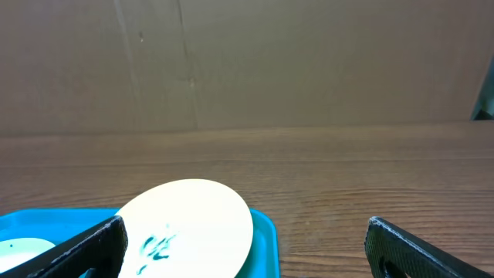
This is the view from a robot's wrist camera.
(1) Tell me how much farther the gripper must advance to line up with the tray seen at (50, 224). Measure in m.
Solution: 0.203 metres
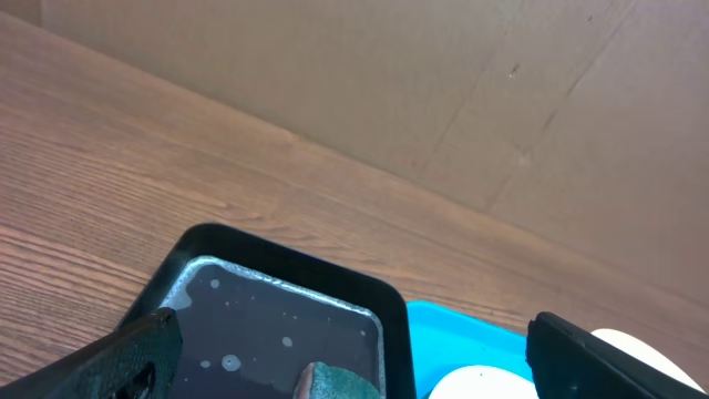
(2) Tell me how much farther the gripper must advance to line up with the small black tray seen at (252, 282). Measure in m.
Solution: 0.169 metres
